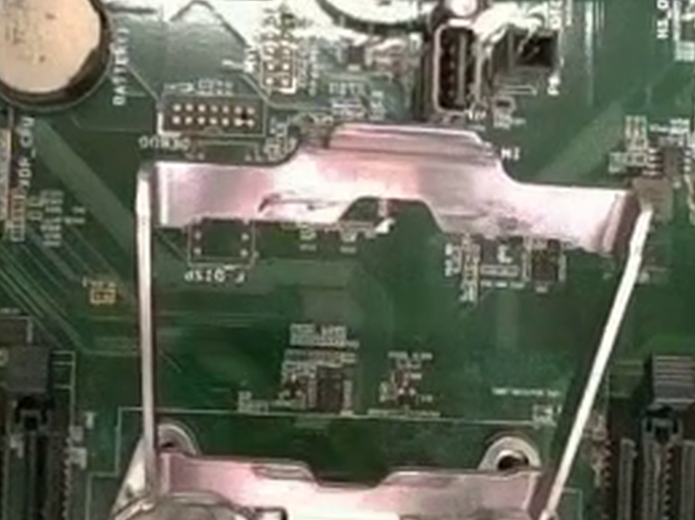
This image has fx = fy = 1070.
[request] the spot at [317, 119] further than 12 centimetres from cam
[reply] yes
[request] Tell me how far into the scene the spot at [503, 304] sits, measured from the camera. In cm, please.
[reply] The depth is 17.6 centimetres.
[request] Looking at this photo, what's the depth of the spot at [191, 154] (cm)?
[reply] The depth is 17.3 centimetres.
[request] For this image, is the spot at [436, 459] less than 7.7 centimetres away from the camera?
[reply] no
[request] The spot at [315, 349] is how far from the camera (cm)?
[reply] I'd say 17.2 centimetres.
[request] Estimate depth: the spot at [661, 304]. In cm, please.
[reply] Maybe 17.8 centimetres.
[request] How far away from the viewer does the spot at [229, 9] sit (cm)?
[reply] Roughly 17.6 centimetres from the viewpoint.
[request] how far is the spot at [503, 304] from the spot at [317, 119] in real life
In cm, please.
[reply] Looks like 4.3 centimetres.
